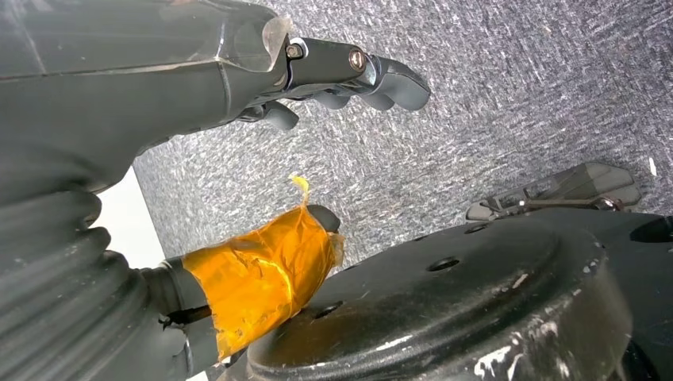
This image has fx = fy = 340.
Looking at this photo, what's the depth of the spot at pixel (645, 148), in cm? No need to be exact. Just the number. 45
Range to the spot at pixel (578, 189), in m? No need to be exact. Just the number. 0.49
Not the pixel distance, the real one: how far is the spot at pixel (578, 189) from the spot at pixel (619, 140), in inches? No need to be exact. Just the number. 3
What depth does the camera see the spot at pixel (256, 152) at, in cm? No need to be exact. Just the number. 82
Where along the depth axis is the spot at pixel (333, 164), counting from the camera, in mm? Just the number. 715
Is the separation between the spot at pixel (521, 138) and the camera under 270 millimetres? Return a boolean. False
